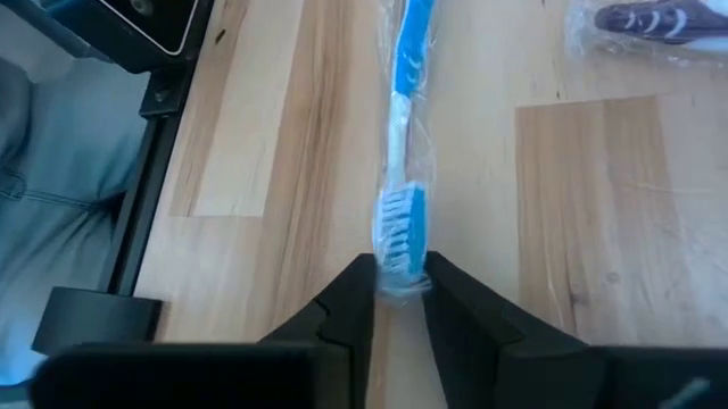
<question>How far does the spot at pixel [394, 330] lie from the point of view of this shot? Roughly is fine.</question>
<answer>About 11cm</answer>
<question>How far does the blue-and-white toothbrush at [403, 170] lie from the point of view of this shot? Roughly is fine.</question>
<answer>About 11cm</answer>
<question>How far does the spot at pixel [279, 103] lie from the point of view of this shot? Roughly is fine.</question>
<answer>About 14cm</answer>
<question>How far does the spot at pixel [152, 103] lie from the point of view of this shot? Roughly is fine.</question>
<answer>About 17cm</answer>
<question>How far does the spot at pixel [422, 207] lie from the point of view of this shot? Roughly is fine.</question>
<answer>About 10cm</answer>
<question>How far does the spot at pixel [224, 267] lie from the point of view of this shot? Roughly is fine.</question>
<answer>About 13cm</answer>
